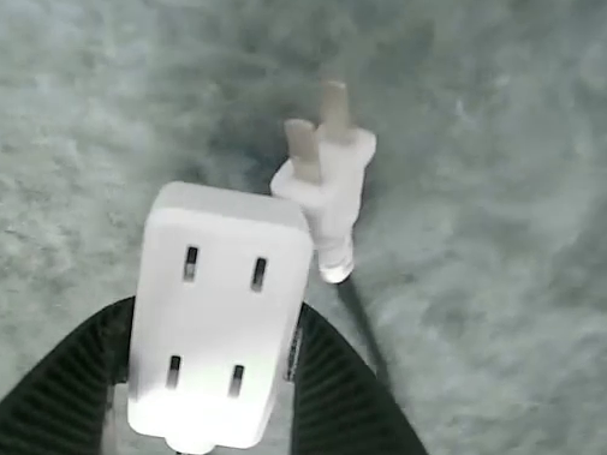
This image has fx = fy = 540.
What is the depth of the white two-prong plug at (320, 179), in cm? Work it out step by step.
Physical size: about 2.0 cm
Endpoints: (277, 171), (362, 187)
Size in the image = sqrt((362 - 277)^2 + (187 - 171)^2) = 86 px
Depth = focal length * physical size / size in the image = 540 * 2.0 / 86 = 12.6 cm
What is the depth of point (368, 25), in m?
0.108
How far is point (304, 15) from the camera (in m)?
0.106
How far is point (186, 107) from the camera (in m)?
0.117
